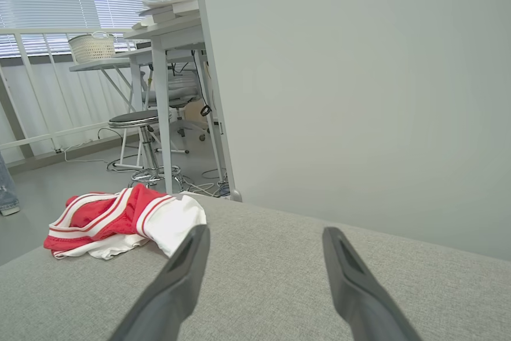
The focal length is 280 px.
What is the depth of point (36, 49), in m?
2.401
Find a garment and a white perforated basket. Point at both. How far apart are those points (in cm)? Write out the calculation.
Garment: pixel (0, 187), depth ≈ 175.3 cm
White perforated basket: pixel (90, 45), depth ≈ 163.7 cm
Offset in the image plane ≈ 105.3 cm
Depth offset = 175.3 − 163.7 = 11.6 cm
Total distance = √(offset in the image plane² + depth offset²) = √(105.3² + 11.6²) = 105.9 cm
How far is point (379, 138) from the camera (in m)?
0.549
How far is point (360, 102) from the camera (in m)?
0.545
